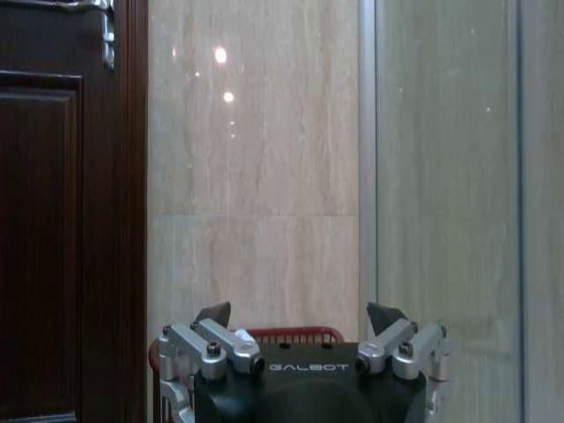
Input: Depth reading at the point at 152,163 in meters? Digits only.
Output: 0.63
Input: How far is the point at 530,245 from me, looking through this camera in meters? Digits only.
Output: 0.32
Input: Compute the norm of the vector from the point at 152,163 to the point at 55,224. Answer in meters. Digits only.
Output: 0.29
